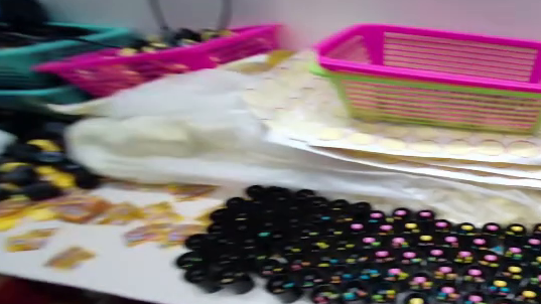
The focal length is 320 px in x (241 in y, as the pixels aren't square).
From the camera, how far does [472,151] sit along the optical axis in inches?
14.81

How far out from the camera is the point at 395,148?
1.422 feet

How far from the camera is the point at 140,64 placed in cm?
68.0

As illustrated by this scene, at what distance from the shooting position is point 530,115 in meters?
0.35

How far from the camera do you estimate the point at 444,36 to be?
547 mm

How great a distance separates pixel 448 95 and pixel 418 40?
238 millimetres

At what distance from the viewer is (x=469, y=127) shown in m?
0.42

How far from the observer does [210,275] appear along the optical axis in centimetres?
41.6

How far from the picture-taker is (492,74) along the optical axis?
1.698 feet

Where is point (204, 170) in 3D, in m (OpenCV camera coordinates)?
(-0.093, 0.041, 0.620)

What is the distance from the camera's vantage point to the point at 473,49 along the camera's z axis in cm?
52.9

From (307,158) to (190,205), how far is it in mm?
233

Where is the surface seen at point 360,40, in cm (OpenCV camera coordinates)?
(14.0, -23.8, 58.3)

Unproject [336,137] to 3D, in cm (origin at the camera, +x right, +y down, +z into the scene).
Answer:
(7.8, -3.0, 45.5)

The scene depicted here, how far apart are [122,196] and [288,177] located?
27.8 cm
